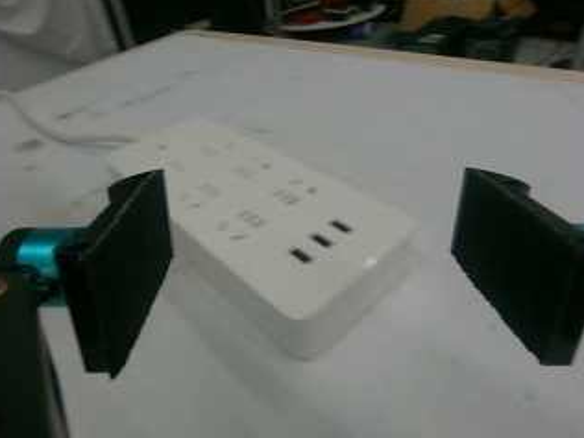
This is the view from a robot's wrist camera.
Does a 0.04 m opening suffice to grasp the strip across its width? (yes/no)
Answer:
no
